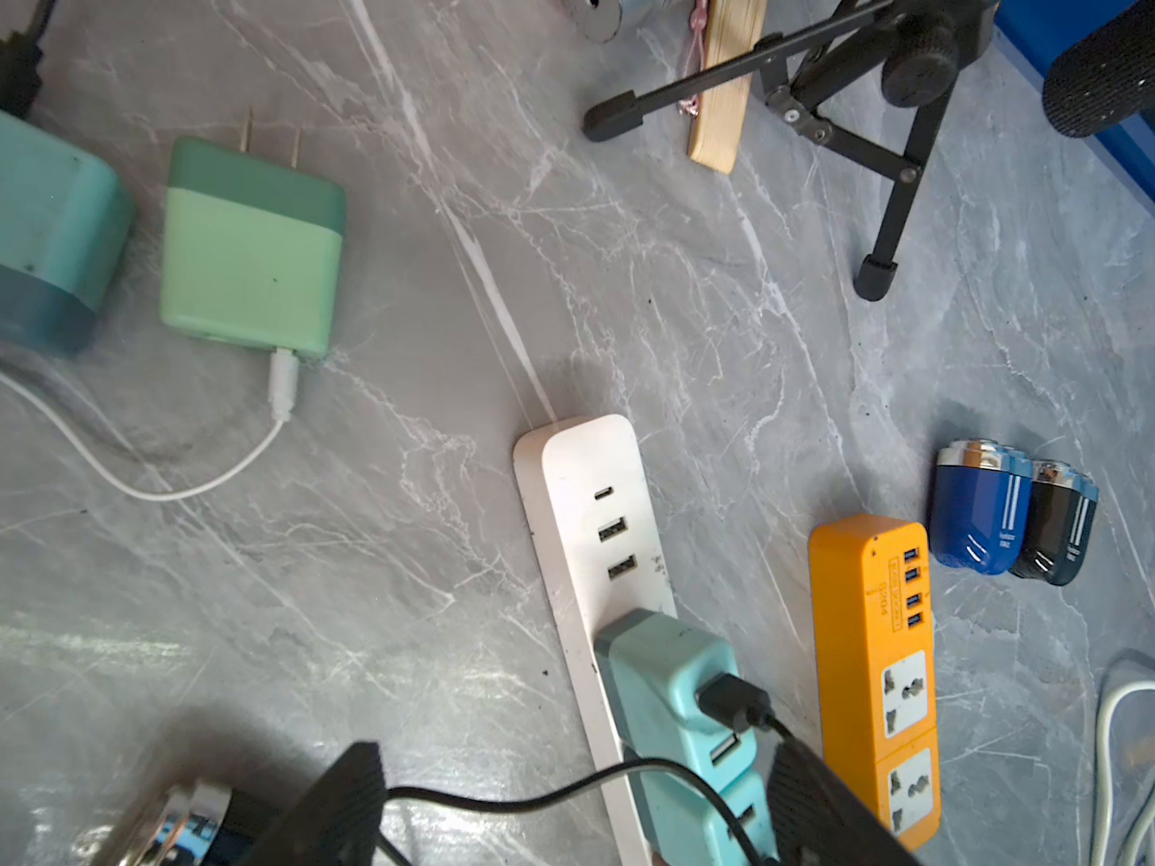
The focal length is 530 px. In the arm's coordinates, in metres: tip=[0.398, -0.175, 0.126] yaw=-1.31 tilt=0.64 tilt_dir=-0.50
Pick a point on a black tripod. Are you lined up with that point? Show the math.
Black tripod: at (923, 37)
Going straight down, the gripper lands at: (442, 608)
Gap right in the picture ≈ 0.136 m
Gap up in the picture ≈ 0.178 m
Picture right, in the arm's axes = (cos(yaw), sin(yaw)) = (cos(-1.31), sin(-1.31)) = (0.258, -0.966)
Picture up, in the arm's axes = (-sin(yaw), cos(yaw)) = (0.966, 0.258)
Move = gap right × picture right + gap up × picture up = 0.136 × (0.258, -0.966) + 0.178 × (0.966, 0.258) = (0.207, -0.085) m
Target = tip + move = (0.398, -0.175) + (0.207, -0.085) = (0.605, -0.260) m
Distance to move = √(0.207² + (-0.085)²) = 0.224 m
Lined up (within 0.02 m)? 0.224 ≥ 0.02, so no
